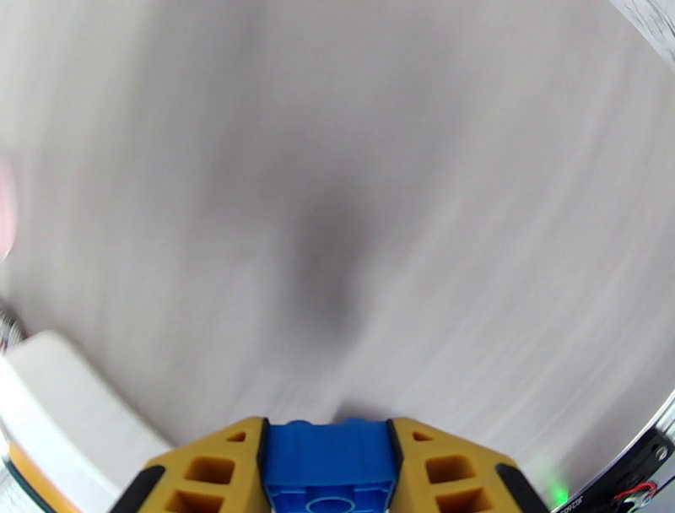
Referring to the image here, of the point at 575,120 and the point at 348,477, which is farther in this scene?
the point at 575,120

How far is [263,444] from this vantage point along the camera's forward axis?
75 mm

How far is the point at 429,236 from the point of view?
5.25 inches

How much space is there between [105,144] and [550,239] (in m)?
0.213

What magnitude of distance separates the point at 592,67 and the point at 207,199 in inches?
6.97

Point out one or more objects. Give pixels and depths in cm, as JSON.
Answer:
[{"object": "blue brick", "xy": [327, 451], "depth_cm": 7.3}]

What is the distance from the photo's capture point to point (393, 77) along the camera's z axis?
0.385ft

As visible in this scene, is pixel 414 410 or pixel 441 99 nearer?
pixel 441 99

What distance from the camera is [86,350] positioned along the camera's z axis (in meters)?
0.195

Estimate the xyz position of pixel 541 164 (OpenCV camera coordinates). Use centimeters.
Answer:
(8.0, -3.7, 11.6)

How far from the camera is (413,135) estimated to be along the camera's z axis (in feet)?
0.403

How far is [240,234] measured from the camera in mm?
147

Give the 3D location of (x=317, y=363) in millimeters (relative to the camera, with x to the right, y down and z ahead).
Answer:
(-8, 47, 159)

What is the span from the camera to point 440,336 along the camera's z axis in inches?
5.70

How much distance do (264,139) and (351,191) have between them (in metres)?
0.040

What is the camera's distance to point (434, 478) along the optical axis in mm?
68

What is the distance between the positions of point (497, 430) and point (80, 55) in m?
0.312

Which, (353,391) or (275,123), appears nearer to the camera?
(275,123)
